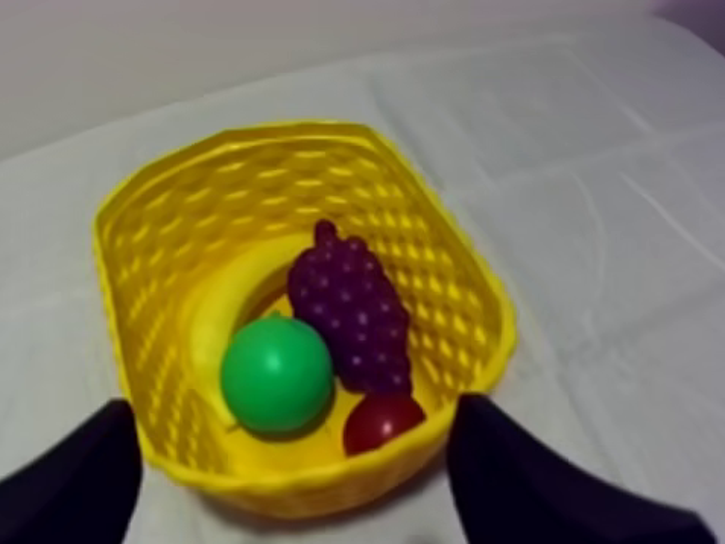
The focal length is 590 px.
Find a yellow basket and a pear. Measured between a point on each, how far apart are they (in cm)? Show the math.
Yellow basket: at (170, 227), depth ≈ 36.6 cm
Pear: at (278, 373), depth ≈ 31.1 cm
Gap in the image plane ≈ 11.0 cm
Depth gap = 36.6 − 31.1 = 5.5 cm
Distance = √(gap in the image plane² + depth gap²) = √(11.0² + 5.5²) = 12.3 cm
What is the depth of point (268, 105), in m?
0.547
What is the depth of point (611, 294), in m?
0.389
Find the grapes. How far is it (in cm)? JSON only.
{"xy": [351, 312], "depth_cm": 34.3}
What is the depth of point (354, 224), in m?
0.398
